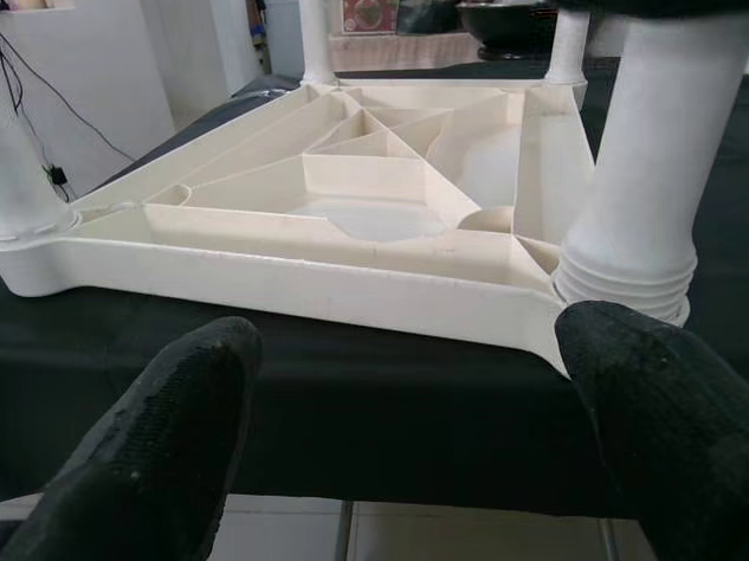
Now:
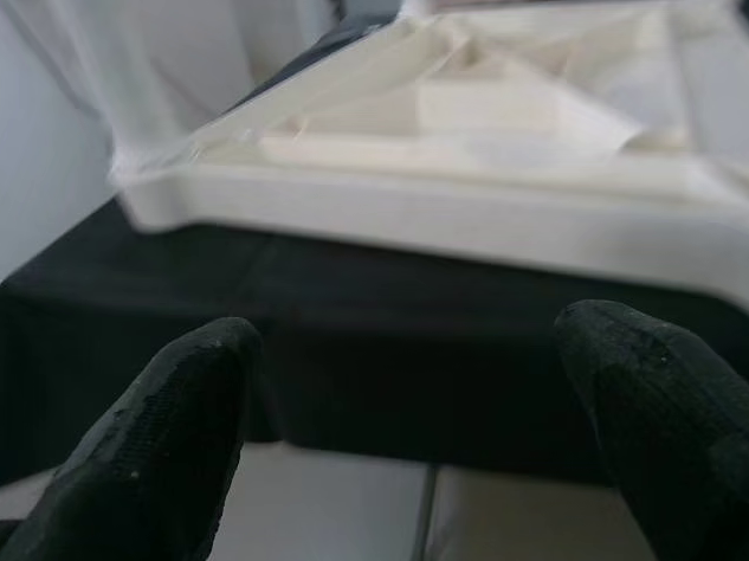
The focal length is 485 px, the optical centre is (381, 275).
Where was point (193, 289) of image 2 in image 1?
[61, 358]
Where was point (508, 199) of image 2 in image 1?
[355, 272]
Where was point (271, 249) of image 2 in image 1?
[146, 315]
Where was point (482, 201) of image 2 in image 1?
[334, 274]
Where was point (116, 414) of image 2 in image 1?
on the gripper
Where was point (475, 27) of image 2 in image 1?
[368, 99]
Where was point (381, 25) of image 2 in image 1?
[288, 88]
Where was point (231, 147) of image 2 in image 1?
[113, 215]
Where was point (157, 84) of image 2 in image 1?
[35, 158]
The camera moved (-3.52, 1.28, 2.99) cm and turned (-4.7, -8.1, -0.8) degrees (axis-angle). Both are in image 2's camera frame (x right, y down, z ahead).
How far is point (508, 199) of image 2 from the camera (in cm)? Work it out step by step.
In image 1: (355, 272)
Lens distortion: small
Corrected for the turn = (355, 272) rotated by (4.7, 8.1, 0.8) degrees = (424, 232)
Shift in x = 424 − 508 = -84 px
Pixels from centre = 424 − 381 = 43 px
Depth = (focal length × move right − pixels from centre × move ahead) ÷ shift = (485 × (-3.52) − 43 × 2.99) ÷ (-84) = (-1707.2 − 128.57) ÷ (-84) = -1835.77 ÷ (-84) = 21.9 cm
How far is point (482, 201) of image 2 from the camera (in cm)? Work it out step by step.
In image 1: (334, 274)
Lens distortion: small
Corrected for the turn = (334, 274) rotated by (4.7, 8.1, 0.8) degrees = (403, 234)
Shift in x = 403 − 482 = -79 px
Pixels from centre = 403 − 381 = 22 px
Depth = (focal length × move right − pixels from centre × move ahead) ÷ shift = (485 × (-3.52) − 22 × 2.99) ÷ (-79) = (-1707.2 − 65.78) ÷ (-79) = -1772.98 ÷ (-79) = 22.4 cm
